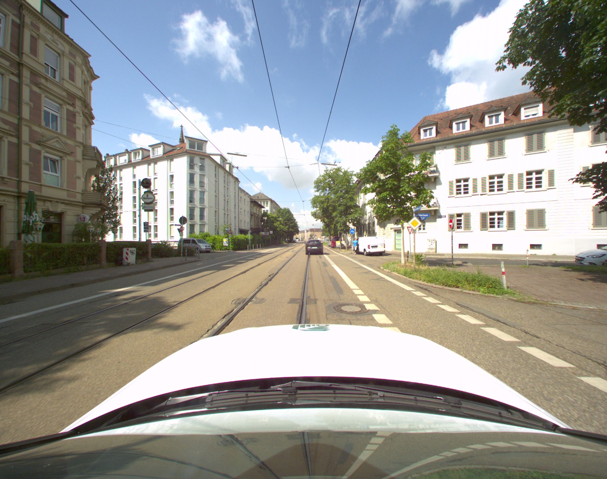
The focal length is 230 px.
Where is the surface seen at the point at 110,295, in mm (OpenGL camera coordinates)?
(-5790, -1649, -6667)

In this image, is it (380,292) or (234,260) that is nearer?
(380,292)

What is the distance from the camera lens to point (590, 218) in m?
18.0

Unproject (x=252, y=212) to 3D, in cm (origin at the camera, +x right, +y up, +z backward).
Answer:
(-1629, 737, -6705)

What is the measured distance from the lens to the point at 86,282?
28.7 feet

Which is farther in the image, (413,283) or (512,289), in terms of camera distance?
(413,283)

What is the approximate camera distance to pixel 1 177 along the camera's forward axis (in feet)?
41.3

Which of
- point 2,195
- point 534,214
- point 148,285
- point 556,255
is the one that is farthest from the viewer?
point 534,214

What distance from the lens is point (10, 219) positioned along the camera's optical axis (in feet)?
42.6

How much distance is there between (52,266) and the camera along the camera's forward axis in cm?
1001

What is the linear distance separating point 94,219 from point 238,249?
58.5 ft

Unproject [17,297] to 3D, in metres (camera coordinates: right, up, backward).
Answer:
(-8.45, -1.71, -6.61)

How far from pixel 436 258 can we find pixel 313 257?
9.46m

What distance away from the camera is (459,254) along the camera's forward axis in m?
20.3

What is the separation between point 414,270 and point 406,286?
2.30m

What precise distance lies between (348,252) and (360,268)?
16309 millimetres

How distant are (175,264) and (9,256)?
6.53m

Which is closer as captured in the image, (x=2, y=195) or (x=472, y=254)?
(x=2, y=195)

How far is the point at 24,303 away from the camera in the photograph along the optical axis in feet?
19.9

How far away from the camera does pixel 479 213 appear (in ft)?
69.4

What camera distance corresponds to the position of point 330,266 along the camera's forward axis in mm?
12524

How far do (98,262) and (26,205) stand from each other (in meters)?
6.77

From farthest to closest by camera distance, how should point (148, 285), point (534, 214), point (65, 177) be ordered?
1. point (534, 214)
2. point (65, 177)
3. point (148, 285)
